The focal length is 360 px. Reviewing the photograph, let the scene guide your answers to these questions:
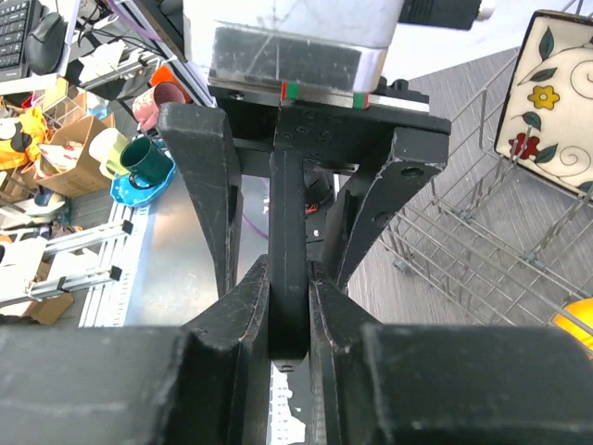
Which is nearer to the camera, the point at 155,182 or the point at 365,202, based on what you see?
the point at 365,202

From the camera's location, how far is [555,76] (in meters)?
0.41

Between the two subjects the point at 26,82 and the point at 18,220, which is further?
the point at 18,220

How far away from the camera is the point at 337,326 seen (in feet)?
0.25

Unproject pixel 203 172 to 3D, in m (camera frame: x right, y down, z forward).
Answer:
(-0.035, -0.018, 0.136)

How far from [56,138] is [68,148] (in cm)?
11.1

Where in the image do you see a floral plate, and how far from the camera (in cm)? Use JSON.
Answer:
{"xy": [556, 93], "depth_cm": 42.4}

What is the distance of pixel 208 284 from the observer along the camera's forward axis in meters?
0.69

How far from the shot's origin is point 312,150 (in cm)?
15.4

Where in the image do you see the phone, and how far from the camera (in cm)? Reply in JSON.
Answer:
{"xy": [287, 213], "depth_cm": 12.0}

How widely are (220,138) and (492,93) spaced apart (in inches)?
27.10

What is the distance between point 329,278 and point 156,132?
2.816 feet

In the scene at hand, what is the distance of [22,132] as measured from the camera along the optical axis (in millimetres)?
2124

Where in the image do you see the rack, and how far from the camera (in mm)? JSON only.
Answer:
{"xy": [463, 241], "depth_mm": 540}

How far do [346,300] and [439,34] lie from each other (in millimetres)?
817

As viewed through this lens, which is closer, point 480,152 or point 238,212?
point 238,212

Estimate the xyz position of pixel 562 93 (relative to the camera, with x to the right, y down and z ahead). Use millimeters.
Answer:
(309, -150, 418)

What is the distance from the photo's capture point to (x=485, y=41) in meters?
0.75

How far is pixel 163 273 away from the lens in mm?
745

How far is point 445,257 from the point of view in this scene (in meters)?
0.55
